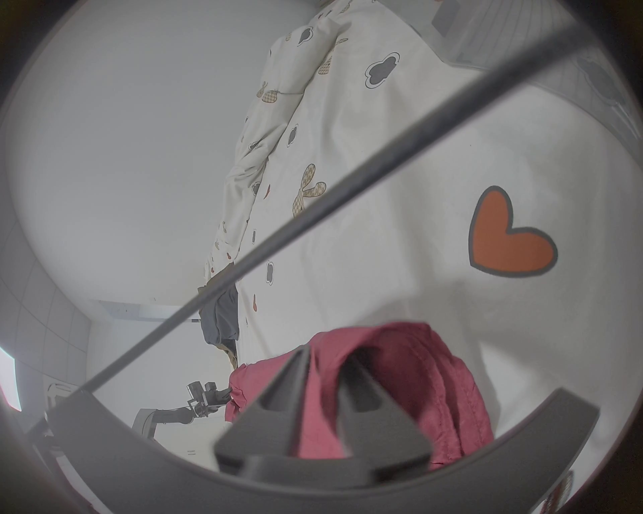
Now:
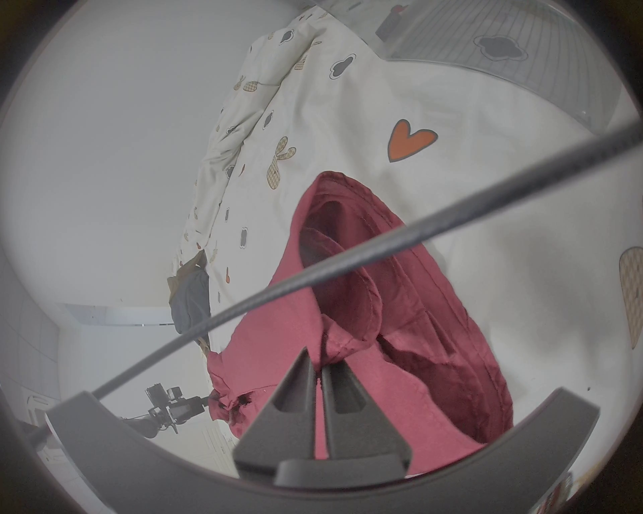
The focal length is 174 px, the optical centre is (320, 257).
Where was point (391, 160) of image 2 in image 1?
[474, 263]
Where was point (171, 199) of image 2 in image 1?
[202, 208]
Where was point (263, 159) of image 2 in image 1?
[289, 186]
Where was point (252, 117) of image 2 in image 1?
[274, 132]
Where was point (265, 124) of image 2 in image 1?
[290, 141]
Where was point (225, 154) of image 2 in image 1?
[250, 170]
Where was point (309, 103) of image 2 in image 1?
[341, 121]
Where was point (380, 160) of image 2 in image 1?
[454, 253]
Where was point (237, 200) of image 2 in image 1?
[263, 225]
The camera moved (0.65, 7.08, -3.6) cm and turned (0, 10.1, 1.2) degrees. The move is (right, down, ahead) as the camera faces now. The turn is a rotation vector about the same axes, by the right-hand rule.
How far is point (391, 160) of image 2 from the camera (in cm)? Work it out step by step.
Match in image 1: (474, 263)
Lens distortion: too large to triangulate
Depth by eye ≈ 11.2 cm
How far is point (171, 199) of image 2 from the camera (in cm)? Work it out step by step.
Match in image 1: (202, 208)
Lens distortion: too large to triangulate
Depth by eye ≈ 89.1 cm
